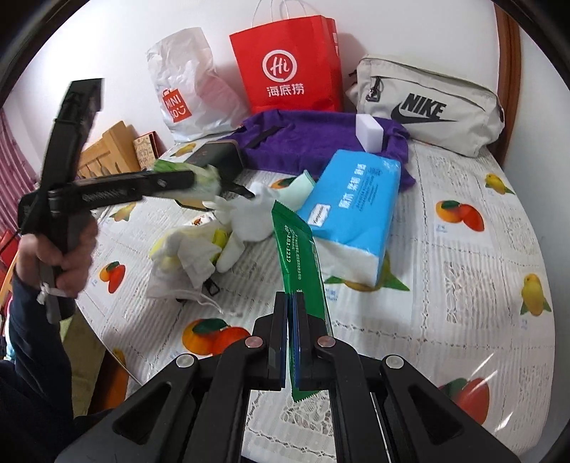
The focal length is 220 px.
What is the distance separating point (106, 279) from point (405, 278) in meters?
0.440

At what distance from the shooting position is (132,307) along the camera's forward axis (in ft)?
0.766

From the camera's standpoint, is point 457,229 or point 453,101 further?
point 453,101

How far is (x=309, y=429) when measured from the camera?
131 millimetres

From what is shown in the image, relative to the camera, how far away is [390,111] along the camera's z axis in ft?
1.187

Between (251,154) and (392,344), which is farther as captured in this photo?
(251,154)

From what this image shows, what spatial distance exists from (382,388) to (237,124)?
24.36 inches

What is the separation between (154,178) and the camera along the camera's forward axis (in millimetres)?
155

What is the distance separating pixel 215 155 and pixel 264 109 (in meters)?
0.281

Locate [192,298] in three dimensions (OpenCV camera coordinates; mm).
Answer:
(-99, 58, 204)

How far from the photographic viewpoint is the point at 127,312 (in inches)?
9.01

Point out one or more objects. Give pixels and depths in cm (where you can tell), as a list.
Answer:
- blocky blue tissue pack (353,207): 19.7 cm
- flat green sachet (298,256)

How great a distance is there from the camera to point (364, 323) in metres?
0.183

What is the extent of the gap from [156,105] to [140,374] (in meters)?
0.936

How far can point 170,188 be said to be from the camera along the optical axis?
0.172m

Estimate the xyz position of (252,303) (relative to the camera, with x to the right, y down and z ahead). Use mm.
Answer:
(-38, 63, 217)

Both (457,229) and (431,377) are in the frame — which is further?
(457,229)

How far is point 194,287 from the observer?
7.85 inches
